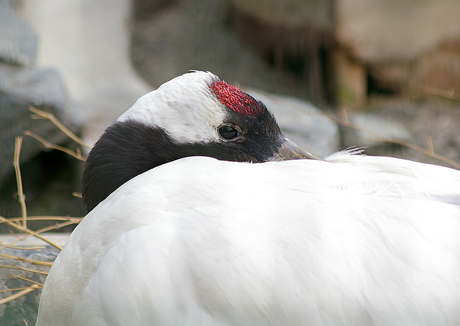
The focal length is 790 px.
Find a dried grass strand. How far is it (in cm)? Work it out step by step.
Position in the image: (20, 180)
Opposite edges: (16, 137), (24, 227)
Size in pixels = sqrt((24 - 16)^2 + (227 - 137)^2) = 90 px
Real size: about 8.0 cm
Distance from the camera = focal length * real size / size in pixels = 790 * 8.0 / 90 = 70.2 cm
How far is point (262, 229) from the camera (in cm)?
46.6
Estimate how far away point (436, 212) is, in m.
0.47
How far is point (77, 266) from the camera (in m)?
0.50
